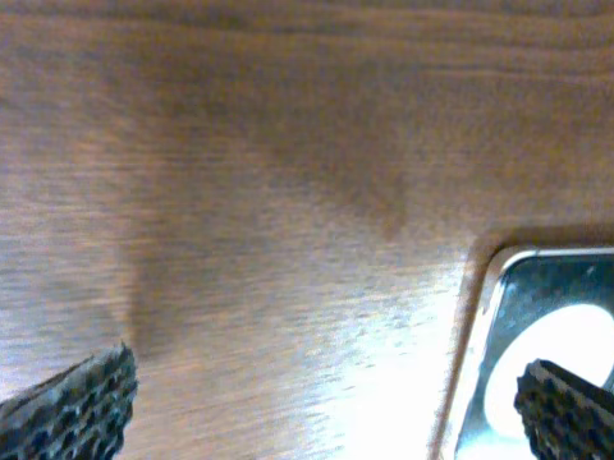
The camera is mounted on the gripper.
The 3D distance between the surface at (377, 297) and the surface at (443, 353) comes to 3.5 centimetres.
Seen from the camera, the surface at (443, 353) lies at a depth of 13.2 centimetres.
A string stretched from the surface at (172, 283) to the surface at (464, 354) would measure 9.6 centimetres.
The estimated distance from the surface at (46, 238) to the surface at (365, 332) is 8.4 centimetres.
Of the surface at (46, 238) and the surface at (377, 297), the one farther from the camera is the surface at (377, 297).
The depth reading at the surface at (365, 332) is 12.2 centimetres.
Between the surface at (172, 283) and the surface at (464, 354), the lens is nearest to the surface at (172, 283).
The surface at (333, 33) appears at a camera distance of 9.2 centimetres.
